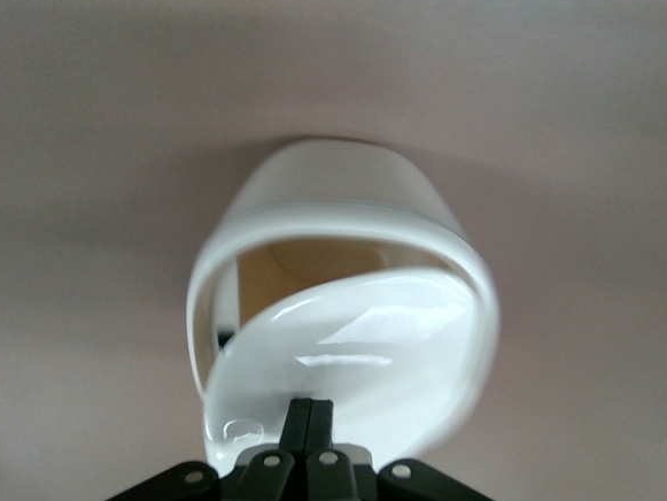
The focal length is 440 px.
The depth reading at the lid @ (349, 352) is 15.1cm.
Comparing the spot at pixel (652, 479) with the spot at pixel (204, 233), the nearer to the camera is the spot at pixel (204, 233).
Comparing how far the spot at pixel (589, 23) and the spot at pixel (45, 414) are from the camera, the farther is the spot at pixel (45, 414).
